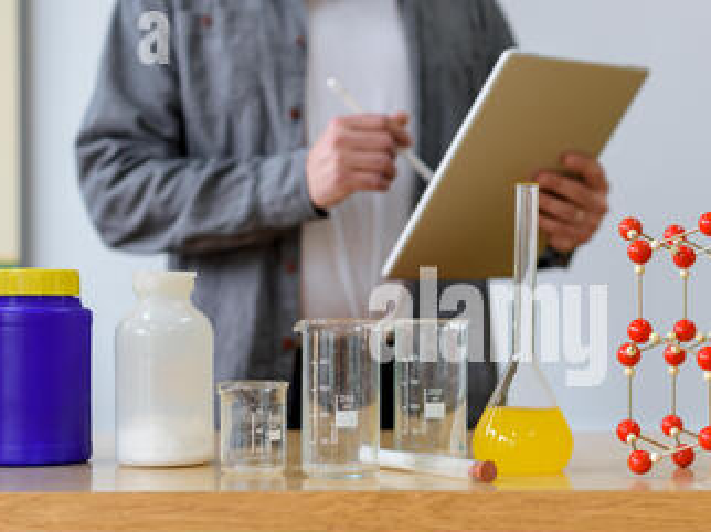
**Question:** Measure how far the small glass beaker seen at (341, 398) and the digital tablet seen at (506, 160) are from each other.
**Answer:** 0.46 m.

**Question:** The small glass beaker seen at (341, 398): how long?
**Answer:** 0.11 m.

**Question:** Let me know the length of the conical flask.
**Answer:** 0.21 m.

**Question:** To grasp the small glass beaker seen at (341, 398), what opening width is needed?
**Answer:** 0.05 m.

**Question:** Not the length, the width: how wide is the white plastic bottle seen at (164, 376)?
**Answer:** 0.07 m.

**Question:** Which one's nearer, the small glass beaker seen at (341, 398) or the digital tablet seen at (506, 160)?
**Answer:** The small glass beaker.

